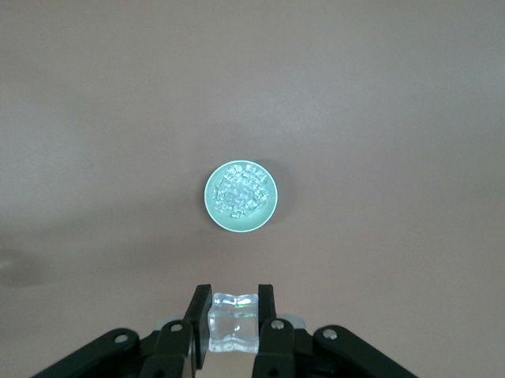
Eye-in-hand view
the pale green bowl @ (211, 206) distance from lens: 0.58 metres
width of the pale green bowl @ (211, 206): 0.14 metres
